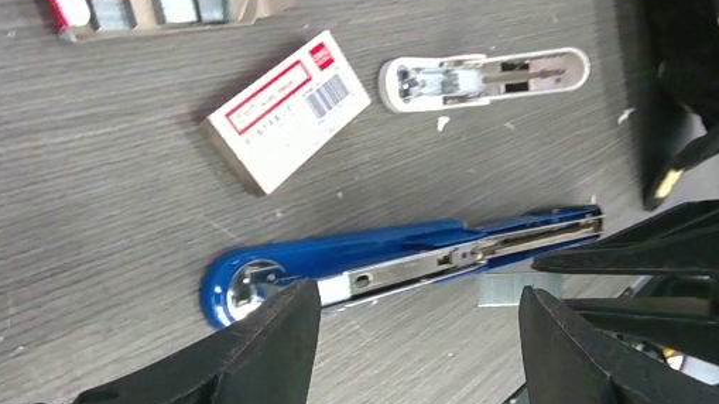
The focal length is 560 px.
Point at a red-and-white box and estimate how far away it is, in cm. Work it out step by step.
Pixel: (291, 110)
Endpoints: (262, 75), (317, 148)
Apparent size = √((317 - 262)² + (148 - 75)²) = 91 px
Physical size ≈ 3.7 cm
Depth = focal length × physical size / apparent size = 560 × 3.7 / 91 = 22.8 cm
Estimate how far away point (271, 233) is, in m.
0.243
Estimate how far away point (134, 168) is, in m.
0.201
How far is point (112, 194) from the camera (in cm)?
19.6
